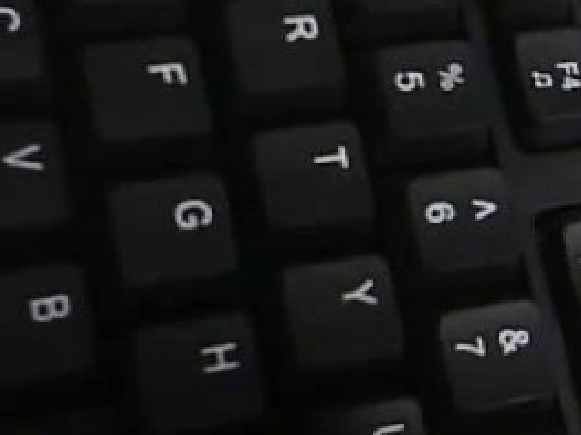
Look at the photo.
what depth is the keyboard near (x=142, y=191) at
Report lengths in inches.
5.5
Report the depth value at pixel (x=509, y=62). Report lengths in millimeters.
155
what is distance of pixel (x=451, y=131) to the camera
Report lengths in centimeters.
15.0
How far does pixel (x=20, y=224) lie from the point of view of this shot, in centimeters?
13.8
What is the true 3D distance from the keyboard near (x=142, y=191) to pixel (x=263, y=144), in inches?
0.7
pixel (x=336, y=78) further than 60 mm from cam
Yep.
